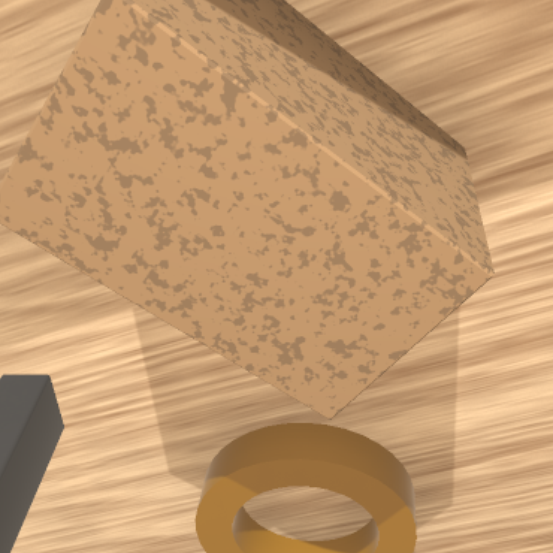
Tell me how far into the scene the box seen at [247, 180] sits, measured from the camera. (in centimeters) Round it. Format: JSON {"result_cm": 19}
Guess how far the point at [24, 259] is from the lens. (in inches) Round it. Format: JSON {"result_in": 13}
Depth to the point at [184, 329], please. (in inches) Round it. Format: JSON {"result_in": 9}
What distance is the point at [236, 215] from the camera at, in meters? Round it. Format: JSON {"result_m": 0.19}
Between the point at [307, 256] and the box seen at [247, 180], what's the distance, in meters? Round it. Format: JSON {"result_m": 0.03}
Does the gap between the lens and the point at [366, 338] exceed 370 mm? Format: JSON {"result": false}
